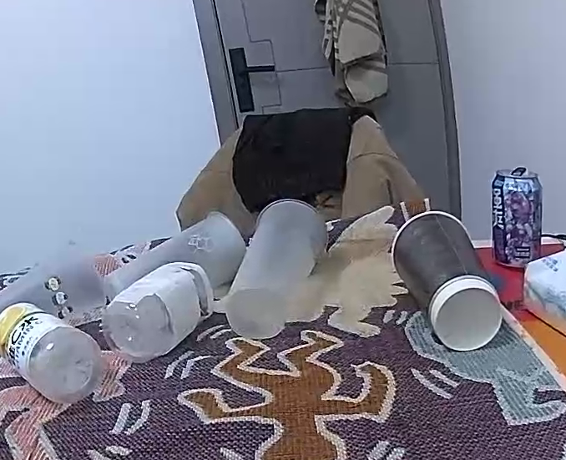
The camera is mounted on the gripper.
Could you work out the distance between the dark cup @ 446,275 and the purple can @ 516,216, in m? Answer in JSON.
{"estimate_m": 0.22}

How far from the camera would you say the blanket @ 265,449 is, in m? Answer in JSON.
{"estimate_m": 0.31}

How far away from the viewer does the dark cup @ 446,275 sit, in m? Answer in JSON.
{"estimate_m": 0.41}

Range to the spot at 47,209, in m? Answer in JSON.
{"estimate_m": 1.87}

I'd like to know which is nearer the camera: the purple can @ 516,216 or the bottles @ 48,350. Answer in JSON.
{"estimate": "bottles"}

